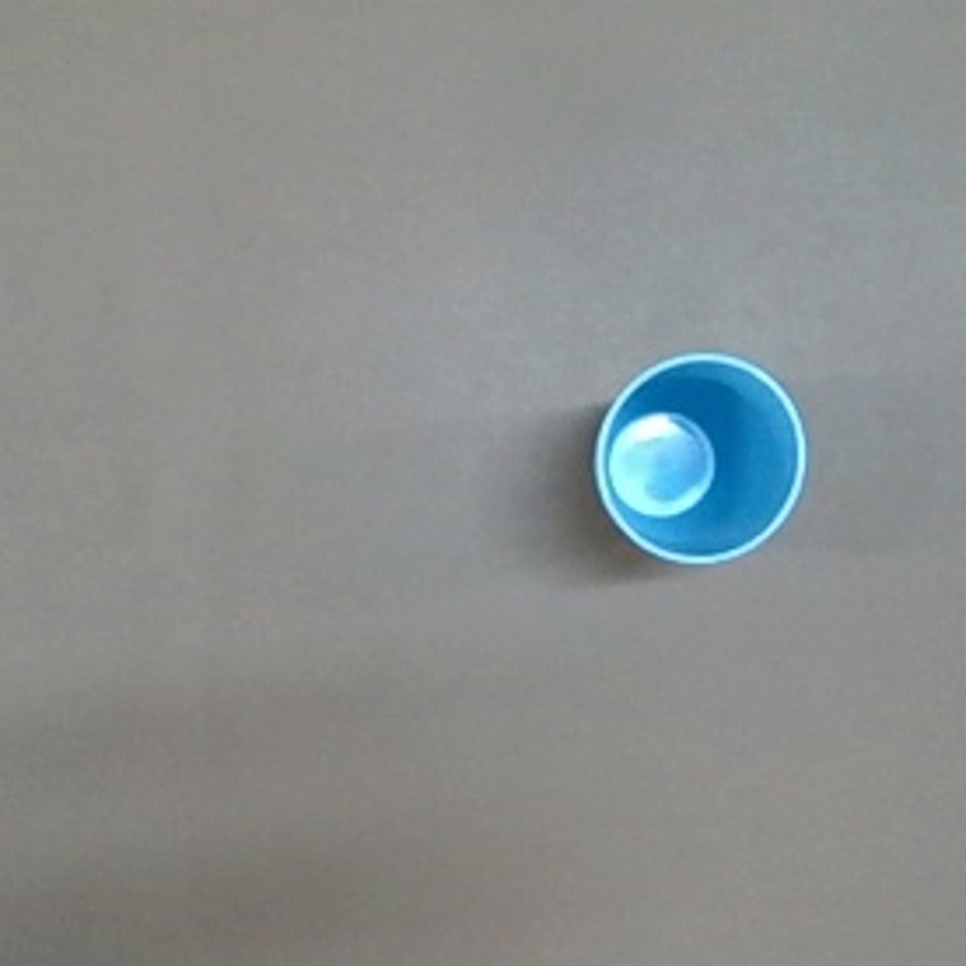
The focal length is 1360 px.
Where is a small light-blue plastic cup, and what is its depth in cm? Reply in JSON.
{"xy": [701, 446], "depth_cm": 60.4}
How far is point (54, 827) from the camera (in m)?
0.642
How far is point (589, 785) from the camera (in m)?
0.634
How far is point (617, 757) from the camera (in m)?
0.632
